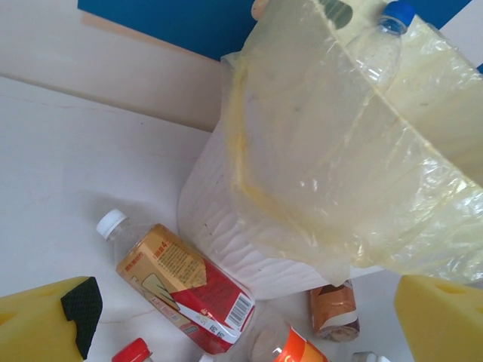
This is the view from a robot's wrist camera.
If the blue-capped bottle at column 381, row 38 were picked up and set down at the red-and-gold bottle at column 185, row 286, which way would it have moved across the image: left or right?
Left
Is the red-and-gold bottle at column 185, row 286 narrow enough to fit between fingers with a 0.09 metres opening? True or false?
True
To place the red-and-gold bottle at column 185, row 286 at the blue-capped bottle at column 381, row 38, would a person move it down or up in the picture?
Up
